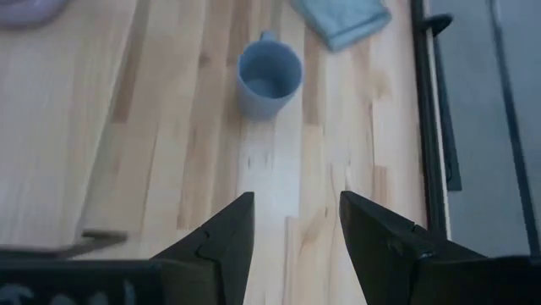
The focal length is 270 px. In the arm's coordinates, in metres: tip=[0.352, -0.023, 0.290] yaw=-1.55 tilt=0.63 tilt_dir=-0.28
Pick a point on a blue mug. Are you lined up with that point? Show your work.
Blue mug: at (269, 64)
Where the gripper would land if lowered vertically: (233, 215)
Error right in the image ≈ 0.038 m
Error up in the image ≈ 0.213 m
Image right, in the arm's axes = (cos(yaw), sin(yaw)) = (cos(-1.55), sin(-1.55)) = (0.021, -1.000)
Image up, in the arm's axes = (-sin(yaw), cos(yaw)) = (1.000, 0.021)
Move = error right × image right + error up × image up = 0.038 × (0.021, -1.000) + 0.213 × (1.000, 0.021) = (0.214, -0.034) m
Goal = tip + move = (0.352, -0.023) + (0.214, -0.034) = (0.566, -0.057) m
Distance to move = √(0.214² + (-0.034)²) = 0.217 m
Lined up (within 0.02 m)? 0.217 ≥ 0.02, so no
